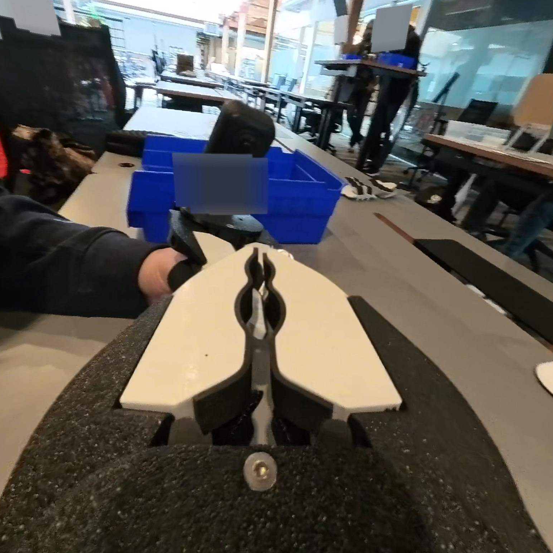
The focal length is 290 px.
Along the depth axis, the spot at (303, 144) lies beyond the spot at (158, 435) by 117.2 cm.
Measured from the camera, the closer of the spot at (276, 144) and the spot at (479, 8) is the spot at (276, 144).
Seen from the camera, the spot at (305, 519) lies at a depth of 4.4 cm.
Along the camera's viewing axis, the spot at (443, 98) is 330.9 cm out.
Going straight from the spot at (443, 98) to the spot at (303, 144) covers 307.4 cm.
The 3D distance between the spot at (276, 144) and the spot at (305, 519) comes to 122.5 cm.
